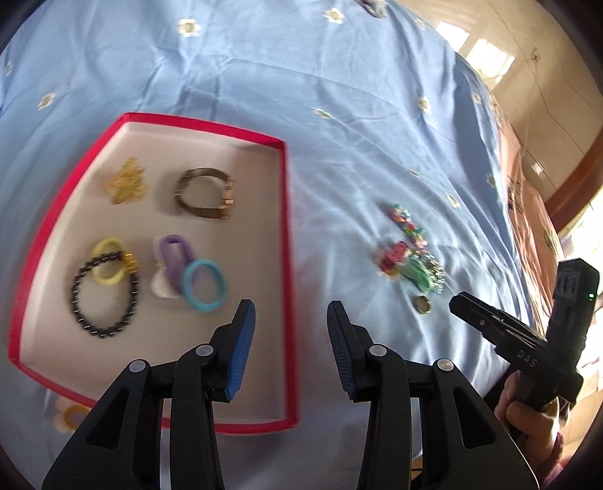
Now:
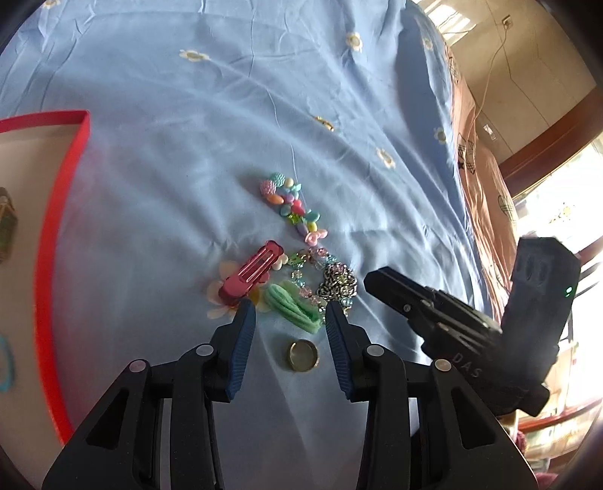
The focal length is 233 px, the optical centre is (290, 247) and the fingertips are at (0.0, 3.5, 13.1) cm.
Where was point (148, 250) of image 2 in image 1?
[341, 234]
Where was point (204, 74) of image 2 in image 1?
[338, 131]
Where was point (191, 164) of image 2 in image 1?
[353, 192]
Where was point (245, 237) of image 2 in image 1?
[387, 237]
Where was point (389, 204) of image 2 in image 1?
[458, 231]
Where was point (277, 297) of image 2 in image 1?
[407, 271]
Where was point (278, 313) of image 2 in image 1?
[408, 280]
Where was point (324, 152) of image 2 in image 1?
[418, 194]
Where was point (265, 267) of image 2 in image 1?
[400, 254]
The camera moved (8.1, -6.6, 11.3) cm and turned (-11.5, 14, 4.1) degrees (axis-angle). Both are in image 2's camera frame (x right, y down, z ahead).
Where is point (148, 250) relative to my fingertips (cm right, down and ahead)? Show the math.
Match in image 1: (341, 234)
Lens distortion: too large to triangulate
Depth by eye ~ 12.7 cm
Right of the camera ~ -9.0 cm
Down from the camera ~ 0.2 cm
From the fingertips = (right, down, depth) - fingertips = (-9.0, 0.2, 12.7) - (0.0, 3.5, 13.1) = (-9.0, -3.3, -0.4) cm
Between the fingers? no
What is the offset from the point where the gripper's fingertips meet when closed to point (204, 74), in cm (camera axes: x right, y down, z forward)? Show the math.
Match in image 1: (338, 131)
Lens distortion: too large to triangulate
Depth by eye ~ 20.4 cm
Right of the camera ~ -10.2 cm
Down from the camera ~ -20.5 cm
From the fingertips = (right, down, depth) - fingertips = (-10.2, -20.5, 20.4) - (0.0, 3.5, 13.1) = (-10.2, -24.0, 7.3) cm
Between the fingers? no
